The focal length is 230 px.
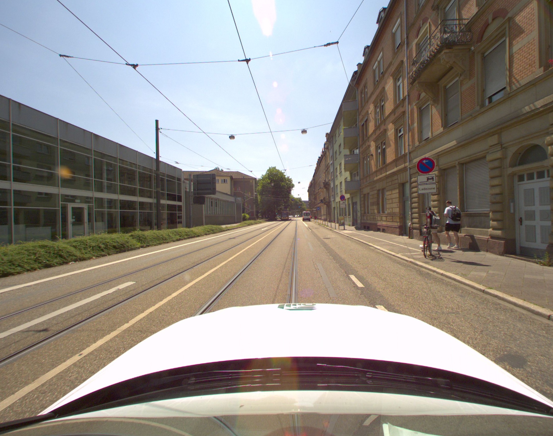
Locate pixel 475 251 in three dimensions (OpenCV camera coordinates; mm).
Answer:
(7063, 1173, 7786)

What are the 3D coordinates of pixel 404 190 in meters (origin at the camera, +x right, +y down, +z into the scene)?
(8.19, -1.71, 14.34)

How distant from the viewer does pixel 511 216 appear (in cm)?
687

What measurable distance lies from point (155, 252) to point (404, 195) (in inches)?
564

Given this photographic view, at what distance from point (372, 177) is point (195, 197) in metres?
20.9

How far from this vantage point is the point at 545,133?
5647 millimetres

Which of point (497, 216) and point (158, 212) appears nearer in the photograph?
point (497, 216)

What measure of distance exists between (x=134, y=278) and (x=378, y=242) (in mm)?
10685

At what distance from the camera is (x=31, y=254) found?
8.06m

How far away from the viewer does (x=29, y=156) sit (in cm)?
1892

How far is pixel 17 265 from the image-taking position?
752 cm

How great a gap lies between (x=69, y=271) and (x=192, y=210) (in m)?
24.2

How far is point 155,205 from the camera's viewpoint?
2492 cm

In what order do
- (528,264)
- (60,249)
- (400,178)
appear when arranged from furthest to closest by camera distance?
(400,178)
(60,249)
(528,264)

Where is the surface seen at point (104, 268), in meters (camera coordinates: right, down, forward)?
(-5.30, 1.54, 7.71)

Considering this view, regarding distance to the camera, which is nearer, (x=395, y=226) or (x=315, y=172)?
(x=395, y=226)

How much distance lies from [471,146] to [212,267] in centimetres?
1012

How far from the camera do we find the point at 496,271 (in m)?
5.34

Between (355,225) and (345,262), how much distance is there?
2066 centimetres

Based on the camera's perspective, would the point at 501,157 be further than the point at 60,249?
No

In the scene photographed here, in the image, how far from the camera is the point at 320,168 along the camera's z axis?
6054 centimetres

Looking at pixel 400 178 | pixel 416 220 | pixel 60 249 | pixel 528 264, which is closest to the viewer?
pixel 528 264

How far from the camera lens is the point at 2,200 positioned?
26.6 metres
